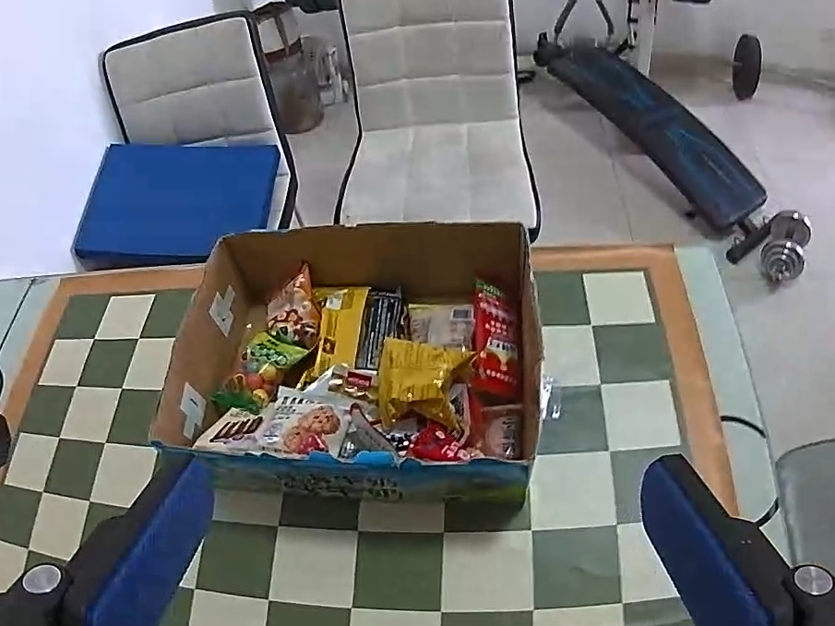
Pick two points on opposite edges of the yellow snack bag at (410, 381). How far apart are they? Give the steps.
Real span ≈ 6.6 cm
Endpoints: (378, 377), (449, 387)
Apparent span = √((449 − 378)² + (387 − 377)²) = 72 px
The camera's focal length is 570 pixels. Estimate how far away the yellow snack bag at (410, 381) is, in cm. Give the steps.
Depth = focal length × real span / apparent span = 570 × 6.6 / 72 = 52.2 cm
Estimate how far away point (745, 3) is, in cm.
180.5
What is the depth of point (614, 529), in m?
0.463
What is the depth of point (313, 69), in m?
2.107
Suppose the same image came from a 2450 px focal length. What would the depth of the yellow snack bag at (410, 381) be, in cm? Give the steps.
Depth = focal length × real span / apparent span = 2450 × 6.6 / 72 = 224.6 cm
